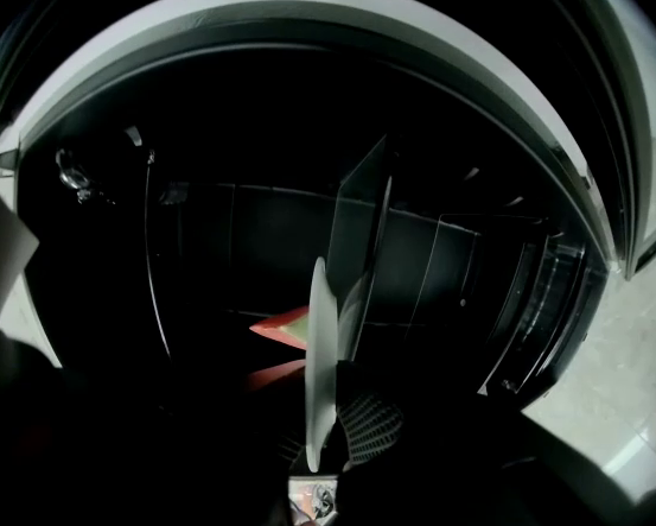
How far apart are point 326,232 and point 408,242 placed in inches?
7.21

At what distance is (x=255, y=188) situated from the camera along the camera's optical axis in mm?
343

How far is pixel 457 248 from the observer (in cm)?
38.6

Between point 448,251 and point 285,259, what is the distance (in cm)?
38.8

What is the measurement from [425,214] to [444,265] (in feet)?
0.45

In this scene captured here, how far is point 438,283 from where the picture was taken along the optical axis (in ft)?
1.33

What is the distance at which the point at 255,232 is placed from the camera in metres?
0.37

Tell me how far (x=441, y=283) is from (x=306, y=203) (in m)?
0.38

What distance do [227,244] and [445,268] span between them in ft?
1.70

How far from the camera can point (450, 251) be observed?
38.7 cm

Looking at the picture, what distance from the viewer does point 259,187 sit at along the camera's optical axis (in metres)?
0.34

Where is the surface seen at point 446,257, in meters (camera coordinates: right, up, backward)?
(0.290, 0.018, -0.390)

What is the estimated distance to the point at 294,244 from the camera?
381 mm

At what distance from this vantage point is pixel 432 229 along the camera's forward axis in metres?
0.37

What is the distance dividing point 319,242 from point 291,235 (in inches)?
2.45

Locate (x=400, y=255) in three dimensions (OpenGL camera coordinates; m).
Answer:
(0.162, 0.017, -0.385)

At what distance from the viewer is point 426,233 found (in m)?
0.38

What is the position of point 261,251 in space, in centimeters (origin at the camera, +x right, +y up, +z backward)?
(-14.5, 2.7, -38.1)
